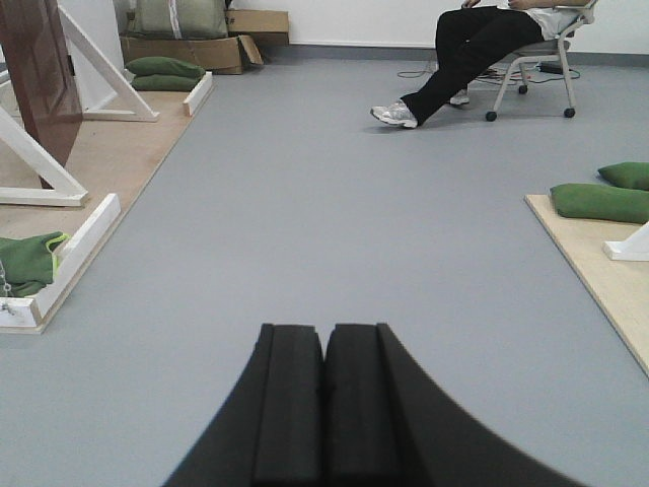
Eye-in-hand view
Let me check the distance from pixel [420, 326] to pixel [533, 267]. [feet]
1.7 ft
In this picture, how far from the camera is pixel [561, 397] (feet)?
4.0 ft
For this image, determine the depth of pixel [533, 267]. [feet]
5.5 ft
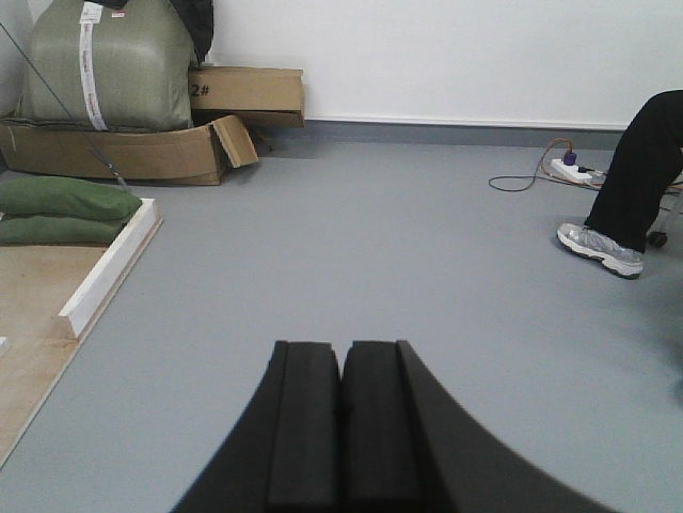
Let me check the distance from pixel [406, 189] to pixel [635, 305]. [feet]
3.2 ft
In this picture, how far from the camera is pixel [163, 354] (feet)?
4.6 ft
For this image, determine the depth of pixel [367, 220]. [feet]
6.7 ft
